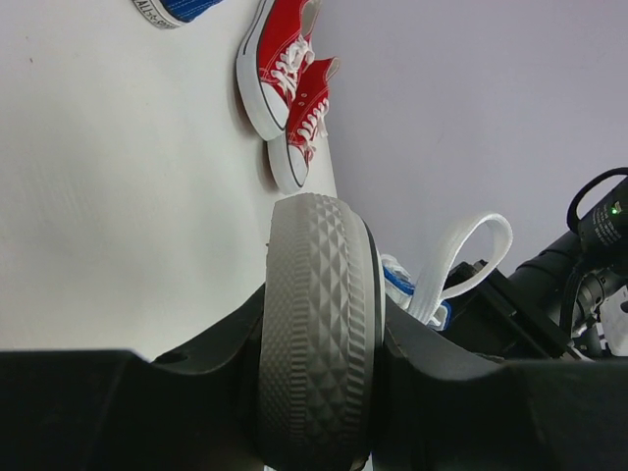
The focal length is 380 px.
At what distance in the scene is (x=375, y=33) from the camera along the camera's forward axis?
734 millimetres

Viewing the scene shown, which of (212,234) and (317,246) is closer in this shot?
(317,246)

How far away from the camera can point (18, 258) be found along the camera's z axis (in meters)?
0.227

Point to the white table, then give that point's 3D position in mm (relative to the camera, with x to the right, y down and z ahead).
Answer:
[118, 196], at (-156, -31, 296)

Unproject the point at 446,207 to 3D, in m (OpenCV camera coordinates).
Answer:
(0.267, -0.060, 0.800)

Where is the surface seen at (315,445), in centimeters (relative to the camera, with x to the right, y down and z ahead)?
(-0.1, 4.1, 7.5)

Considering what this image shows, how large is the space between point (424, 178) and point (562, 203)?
265 millimetres

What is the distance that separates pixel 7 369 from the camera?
35 mm

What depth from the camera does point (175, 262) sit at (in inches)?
13.74

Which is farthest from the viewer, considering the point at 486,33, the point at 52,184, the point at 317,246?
the point at 486,33

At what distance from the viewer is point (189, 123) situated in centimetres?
38.2

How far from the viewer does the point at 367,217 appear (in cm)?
86.0

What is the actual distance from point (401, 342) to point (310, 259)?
28 mm

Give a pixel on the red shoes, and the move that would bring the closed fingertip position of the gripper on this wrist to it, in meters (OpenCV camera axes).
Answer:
(285, 93), offset (-0.045, -0.202, 0.342)

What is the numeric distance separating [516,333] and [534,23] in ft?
2.082

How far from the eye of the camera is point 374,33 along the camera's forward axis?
0.735 m

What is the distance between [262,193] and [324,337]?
441 millimetres

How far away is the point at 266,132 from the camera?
0.470m

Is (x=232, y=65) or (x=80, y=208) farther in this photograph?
(x=232, y=65)
